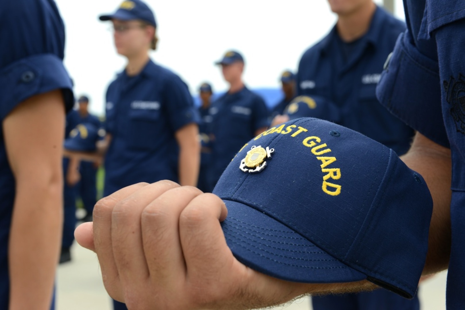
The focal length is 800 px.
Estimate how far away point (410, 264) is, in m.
0.736
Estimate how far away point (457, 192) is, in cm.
77.2
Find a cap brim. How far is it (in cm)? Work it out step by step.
Position in the image: (280, 249)
Edges: (224, 222), (363, 279)
Apparent size = sqrt((363 - 224)**2 + (279 - 222)**2) = 150 px
True size ~ 13.4 cm
Distance = focal length * true size / apparent size = 800 * 13.4 / 150 = 71.5 cm
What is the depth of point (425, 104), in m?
0.851
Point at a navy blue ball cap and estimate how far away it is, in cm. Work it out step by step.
Position in the image: (326, 208)
Edges: (222, 177), (427, 238)
Apparent size = sqrt((427 - 222)**2 + (238 - 177)**2) = 214 px
True size ~ 19.6 cm
Distance = focal length * true size / apparent size = 800 * 19.6 / 214 = 73.3 cm
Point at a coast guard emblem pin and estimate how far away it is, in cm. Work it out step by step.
Position in the image: (256, 159)
Edges: (242, 170), (274, 148)
Apparent size = sqrt((274 - 242)**2 + (170 - 148)**2) = 39 px
True size ~ 3.6 cm
Distance = focal length * true size / apparent size = 800 * 3.6 / 39 = 73.8 cm
